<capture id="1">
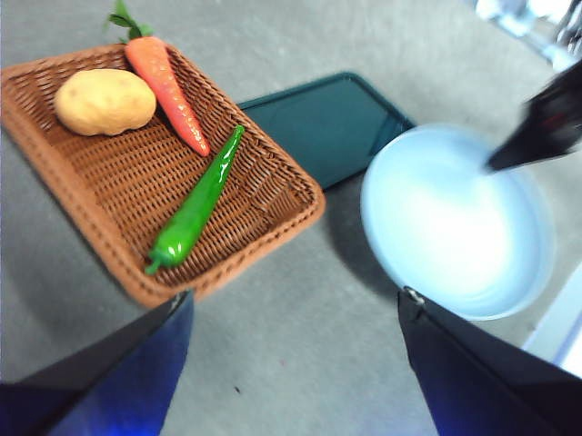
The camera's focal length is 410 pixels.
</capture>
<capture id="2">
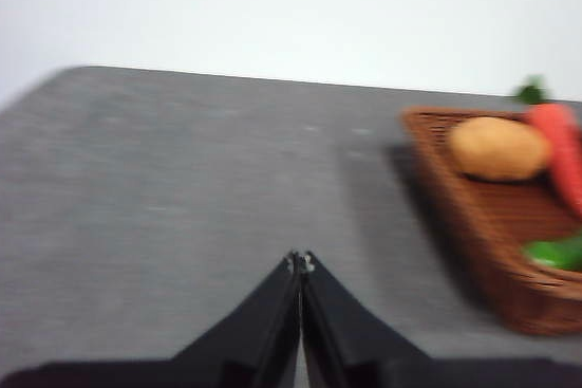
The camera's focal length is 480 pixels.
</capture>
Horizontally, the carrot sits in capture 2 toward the right.
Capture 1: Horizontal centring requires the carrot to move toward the right.
